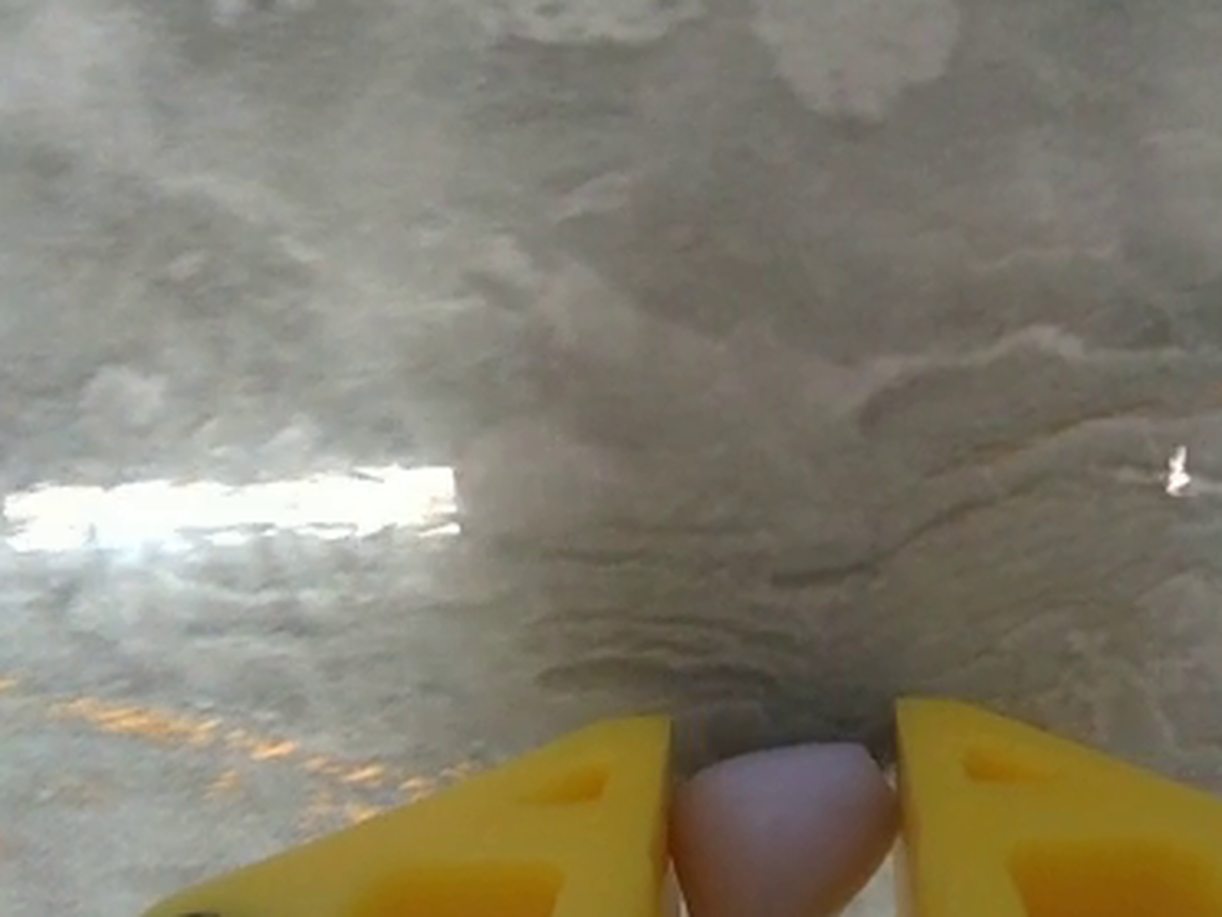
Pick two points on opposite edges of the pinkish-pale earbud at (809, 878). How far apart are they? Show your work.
Physical size ≈ 1.3 cm
Endpoints: (685, 897), (877, 868)
Size in pixels = √((877 − 685)² + (897 − 868)²) = 194 px
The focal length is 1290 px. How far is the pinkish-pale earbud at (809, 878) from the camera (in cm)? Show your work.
Distance from the camera = focal length × physical size ÷ size in pixels = 1290 × 1.3 ÷ 194 = 8.6 cm
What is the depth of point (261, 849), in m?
0.101
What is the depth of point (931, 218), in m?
0.081
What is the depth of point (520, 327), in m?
0.084
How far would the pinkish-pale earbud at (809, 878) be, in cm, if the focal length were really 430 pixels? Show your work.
Distance from the camera = focal length × physical size ÷ size in pixels = 430 × 1.3 ÷ 194 = 2.9 cm
